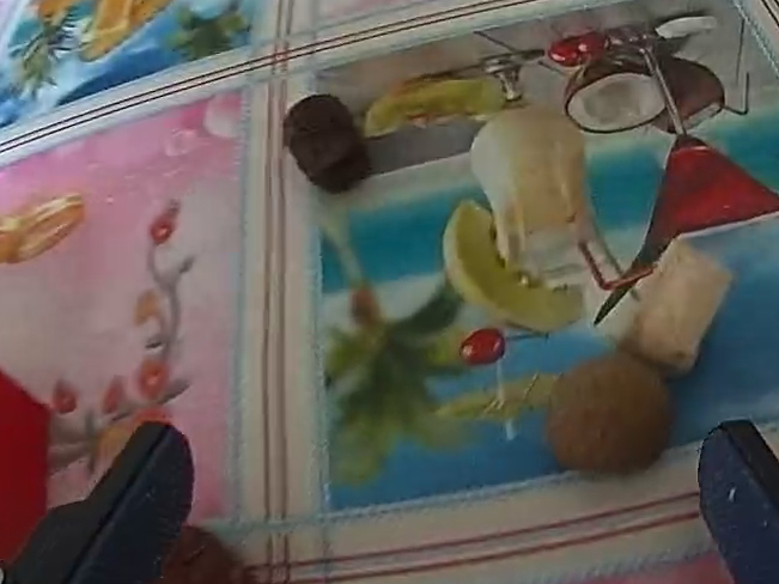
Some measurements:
(1) More than 0.04 m wide: is that true of the object near <607, 413>?
Solution: Nope.
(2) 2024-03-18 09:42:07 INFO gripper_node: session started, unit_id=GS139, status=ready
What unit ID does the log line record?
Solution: GS139
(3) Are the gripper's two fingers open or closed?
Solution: Open, spread apart
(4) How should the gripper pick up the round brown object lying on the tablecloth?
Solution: Close the fingers gently around its sides so it doesn't get squashed or roll away.
(5) What's the z-distance of the object near <607, 413> from the camera? In metres, please. Roughly is fine. Use a full sentence.
Solution: The distance between the lens and the object near <607, 413> is 0.12 m.
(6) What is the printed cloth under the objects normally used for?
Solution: Covering and protecting a table
